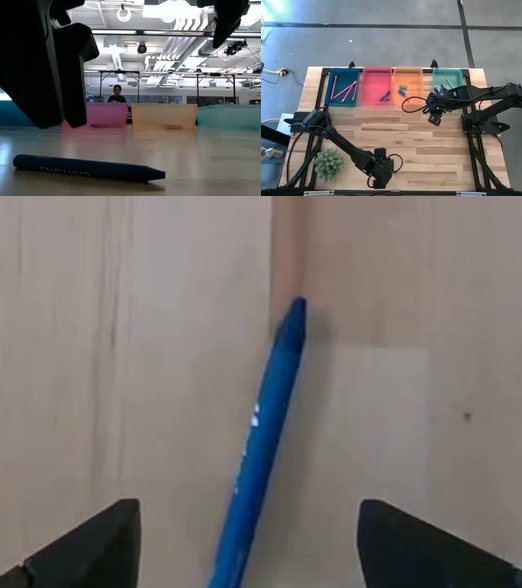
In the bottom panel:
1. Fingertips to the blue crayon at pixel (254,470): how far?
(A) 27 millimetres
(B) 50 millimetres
(A) 27 millimetres
